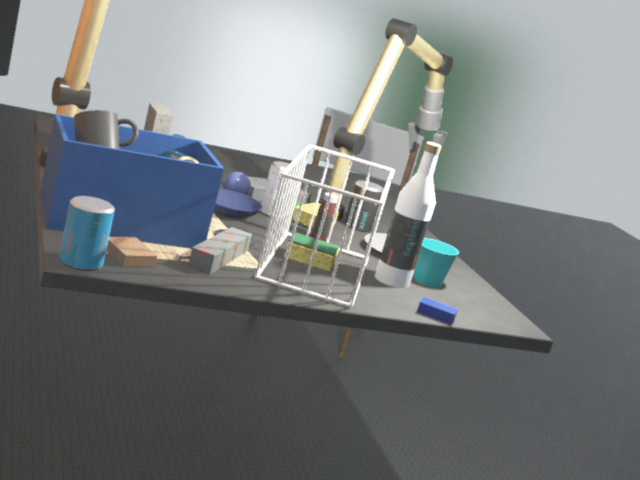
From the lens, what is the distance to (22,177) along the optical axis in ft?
15.479

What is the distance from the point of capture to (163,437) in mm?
2745

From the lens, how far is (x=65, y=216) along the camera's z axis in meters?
1.725

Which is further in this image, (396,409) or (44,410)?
(396,409)

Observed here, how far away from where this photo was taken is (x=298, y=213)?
5.639 feet

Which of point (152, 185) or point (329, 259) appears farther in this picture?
point (329, 259)

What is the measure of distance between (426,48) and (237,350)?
1496 mm

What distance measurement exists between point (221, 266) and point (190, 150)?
0.313 meters

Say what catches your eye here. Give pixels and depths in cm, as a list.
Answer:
- bottle [328,217]: 209.6 cm
- sponge [305,250]: 192.0 cm

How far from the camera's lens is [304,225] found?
218.1 centimetres

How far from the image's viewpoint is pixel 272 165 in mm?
2169

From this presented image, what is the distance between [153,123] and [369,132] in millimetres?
1789

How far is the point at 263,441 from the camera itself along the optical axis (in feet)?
9.438

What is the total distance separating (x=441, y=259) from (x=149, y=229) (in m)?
0.616

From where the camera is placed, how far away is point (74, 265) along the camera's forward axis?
61.96 inches

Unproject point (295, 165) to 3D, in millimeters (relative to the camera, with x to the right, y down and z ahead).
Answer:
(-48, -146, 1844)

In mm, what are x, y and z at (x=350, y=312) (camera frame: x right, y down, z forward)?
(56, 134, 1734)

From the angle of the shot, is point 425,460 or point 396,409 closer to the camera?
point 425,460
